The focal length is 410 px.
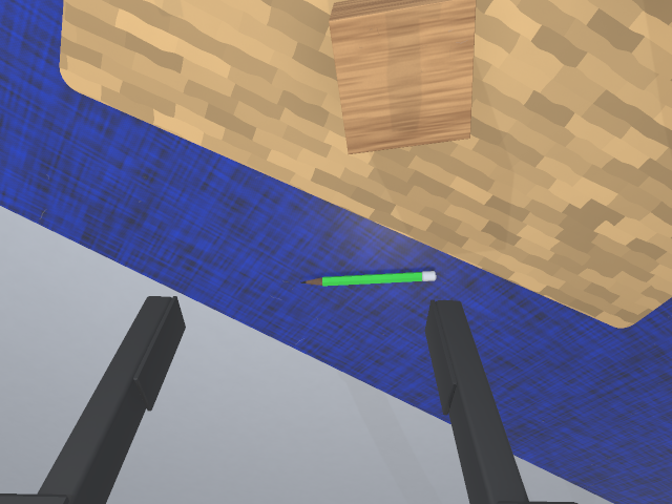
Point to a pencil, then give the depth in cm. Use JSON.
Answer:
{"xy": [374, 278], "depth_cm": 34.3}

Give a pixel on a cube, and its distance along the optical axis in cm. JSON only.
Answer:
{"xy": [403, 70], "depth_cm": 18.9}

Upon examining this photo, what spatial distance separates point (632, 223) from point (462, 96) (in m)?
0.202

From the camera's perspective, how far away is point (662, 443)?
1.631ft

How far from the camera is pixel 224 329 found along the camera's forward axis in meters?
1.609

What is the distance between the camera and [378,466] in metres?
2.250

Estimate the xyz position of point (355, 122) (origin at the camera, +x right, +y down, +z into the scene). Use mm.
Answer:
(10, -64, 204)

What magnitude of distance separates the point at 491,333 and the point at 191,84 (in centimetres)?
32.6

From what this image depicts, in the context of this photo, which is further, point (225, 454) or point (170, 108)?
point (225, 454)

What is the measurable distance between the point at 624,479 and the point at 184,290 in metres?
0.617

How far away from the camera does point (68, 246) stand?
1.382 m

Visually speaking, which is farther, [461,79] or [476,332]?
[476,332]

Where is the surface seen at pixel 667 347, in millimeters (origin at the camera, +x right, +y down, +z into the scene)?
(315, 90, 392)

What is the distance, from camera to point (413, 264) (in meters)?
0.341

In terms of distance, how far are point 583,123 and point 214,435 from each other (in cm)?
224.0

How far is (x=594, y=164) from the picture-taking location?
28.0 centimetres

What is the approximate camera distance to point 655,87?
0.815 ft

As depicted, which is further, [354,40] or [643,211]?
[643,211]

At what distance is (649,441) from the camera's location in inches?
19.50
